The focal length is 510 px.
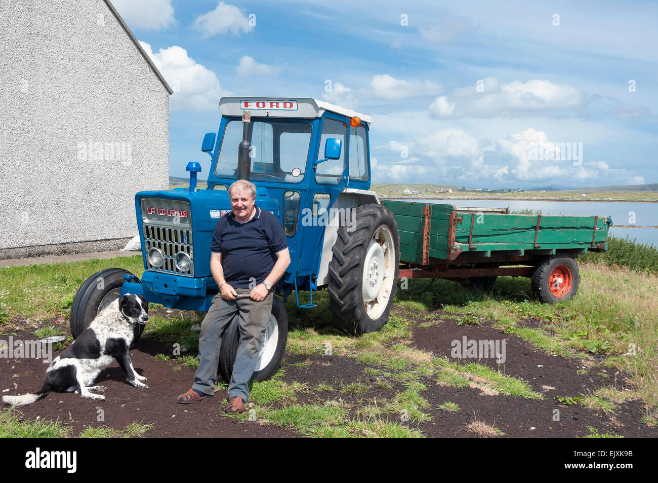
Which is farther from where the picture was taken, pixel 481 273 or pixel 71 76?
pixel 71 76

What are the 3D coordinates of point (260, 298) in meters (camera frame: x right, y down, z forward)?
(-0.56, 0.47, 4.18)

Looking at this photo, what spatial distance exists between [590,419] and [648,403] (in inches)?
31.2

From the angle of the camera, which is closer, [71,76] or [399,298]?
[399,298]

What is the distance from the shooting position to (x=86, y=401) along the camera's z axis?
399 centimetres

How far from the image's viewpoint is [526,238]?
7.80 meters

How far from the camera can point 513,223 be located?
7.59 m

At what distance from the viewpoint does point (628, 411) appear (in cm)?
448

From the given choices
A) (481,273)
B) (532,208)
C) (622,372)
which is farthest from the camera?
(532,208)

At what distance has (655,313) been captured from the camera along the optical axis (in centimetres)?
716

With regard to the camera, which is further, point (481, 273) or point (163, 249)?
point (481, 273)

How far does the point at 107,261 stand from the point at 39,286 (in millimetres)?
2563

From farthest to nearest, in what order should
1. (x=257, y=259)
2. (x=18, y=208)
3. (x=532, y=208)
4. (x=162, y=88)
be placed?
(x=532, y=208) → (x=162, y=88) → (x=18, y=208) → (x=257, y=259)

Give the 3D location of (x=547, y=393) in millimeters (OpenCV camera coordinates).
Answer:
(2078, 1441, 4852)

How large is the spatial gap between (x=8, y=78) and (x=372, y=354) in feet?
28.6

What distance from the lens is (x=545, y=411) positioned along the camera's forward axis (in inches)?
173

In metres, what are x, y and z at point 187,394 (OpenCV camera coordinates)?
(-1.13, 1.22, 4.08)

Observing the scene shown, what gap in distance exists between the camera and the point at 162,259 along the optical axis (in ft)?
15.6

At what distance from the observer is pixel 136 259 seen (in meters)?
10.5

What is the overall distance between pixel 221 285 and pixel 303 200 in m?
1.50

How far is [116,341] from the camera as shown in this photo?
168 inches

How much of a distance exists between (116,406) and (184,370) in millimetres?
942

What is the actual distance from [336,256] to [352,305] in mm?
577
